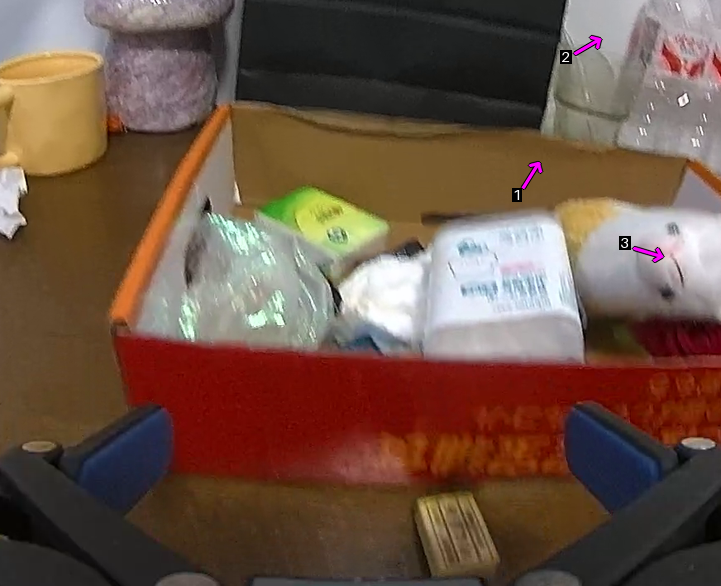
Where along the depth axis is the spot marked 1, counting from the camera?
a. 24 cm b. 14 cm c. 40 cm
c. 40 cm

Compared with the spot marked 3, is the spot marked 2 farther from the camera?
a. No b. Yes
b. Yes

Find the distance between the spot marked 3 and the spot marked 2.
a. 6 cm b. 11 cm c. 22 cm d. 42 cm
d. 42 cm

